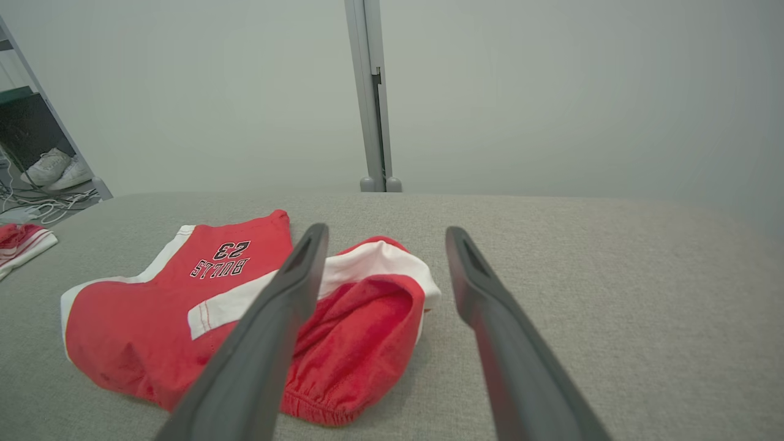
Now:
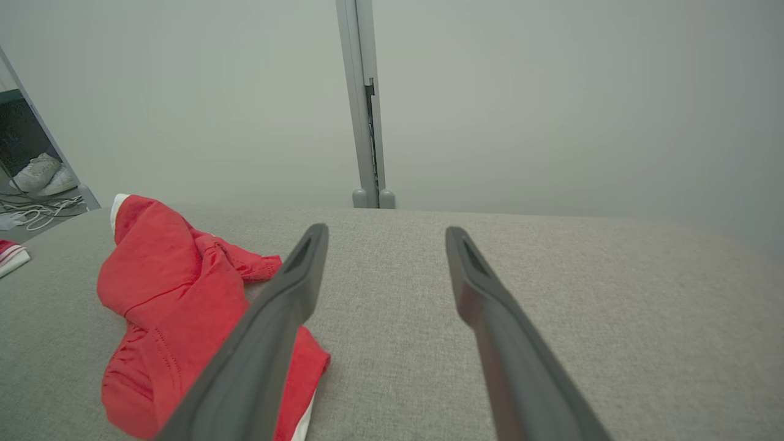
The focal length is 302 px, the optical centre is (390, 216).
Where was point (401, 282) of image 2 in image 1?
[412, 254]
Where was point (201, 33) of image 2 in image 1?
[212, 26]
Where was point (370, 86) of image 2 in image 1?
[377, 75]
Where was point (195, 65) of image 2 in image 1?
[206, 58]
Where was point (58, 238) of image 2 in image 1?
[82, 223]
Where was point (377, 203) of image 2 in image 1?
[384, 189]
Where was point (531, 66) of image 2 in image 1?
[535, 54]
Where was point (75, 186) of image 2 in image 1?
[87, 180]
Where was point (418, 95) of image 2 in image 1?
[423, 84]
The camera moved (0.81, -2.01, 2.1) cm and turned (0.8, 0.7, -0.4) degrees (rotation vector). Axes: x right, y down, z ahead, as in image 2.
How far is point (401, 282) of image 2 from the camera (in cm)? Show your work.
Same point in image 1: (412, 254)
Lens distortion: small
Without the rotation = (412, 254) rotated by (-0.8, -0.7, 0.4) degrees = (408, 258)
Shift in y = 258 − 282 = -24 px
Pixels from centre = 258 − 216 = 42 px
Depth = (focal length × move down − pixels from centre × move ahead) ÷ shift = (302 × (-2.01) − 42 × 2.1) ÷ (-24) = (-607.02 − 88.2) ÷ (-24) = -695.22 ÷ (-24) = 29.0 cm
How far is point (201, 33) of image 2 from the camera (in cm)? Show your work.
Same point in image 1: (212, 26)
Lens distortion: small
Without the rotation = (212, 26) rotated by (-0.8, -0.7, 0.4) degrees = (210, 29)
Shift in x = 210 − 201 = 9 px, too small to triangulate
Depth ≈ 63.2 cm
